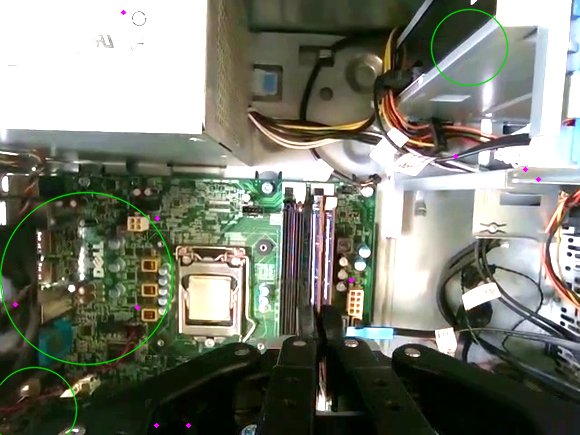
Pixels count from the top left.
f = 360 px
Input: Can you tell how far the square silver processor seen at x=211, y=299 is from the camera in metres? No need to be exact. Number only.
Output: 0.26
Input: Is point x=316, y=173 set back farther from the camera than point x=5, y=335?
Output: yes
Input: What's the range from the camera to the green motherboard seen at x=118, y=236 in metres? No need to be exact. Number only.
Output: 0.26
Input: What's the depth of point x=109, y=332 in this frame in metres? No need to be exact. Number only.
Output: 0.27
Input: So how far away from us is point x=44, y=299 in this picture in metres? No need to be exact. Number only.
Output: 0.25
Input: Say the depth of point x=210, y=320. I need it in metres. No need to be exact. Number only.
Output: 0.26
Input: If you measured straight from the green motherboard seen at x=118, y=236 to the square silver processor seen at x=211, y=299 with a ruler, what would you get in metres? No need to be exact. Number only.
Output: 0.08
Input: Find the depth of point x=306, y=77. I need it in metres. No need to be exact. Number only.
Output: 0.26
